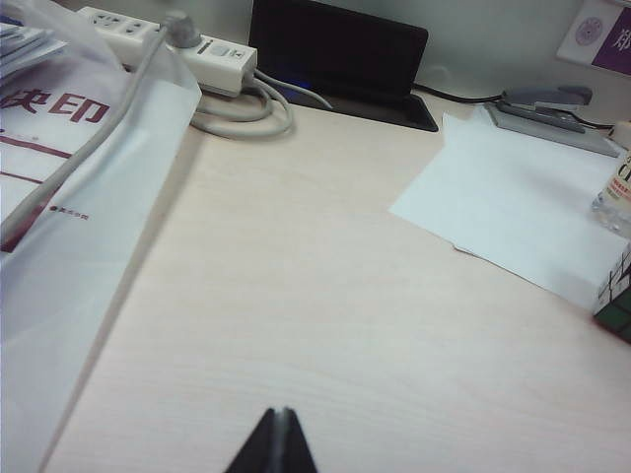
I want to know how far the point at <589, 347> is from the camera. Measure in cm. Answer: about 31 centimetres
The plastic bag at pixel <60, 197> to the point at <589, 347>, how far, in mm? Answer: about 361 millimetres
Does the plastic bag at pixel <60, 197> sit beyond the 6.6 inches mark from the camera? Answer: yep
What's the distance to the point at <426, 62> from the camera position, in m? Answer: about 0.66 metres
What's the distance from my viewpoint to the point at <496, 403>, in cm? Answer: about 26 centimetres
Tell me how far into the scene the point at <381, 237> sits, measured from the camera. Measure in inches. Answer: about 14 inches
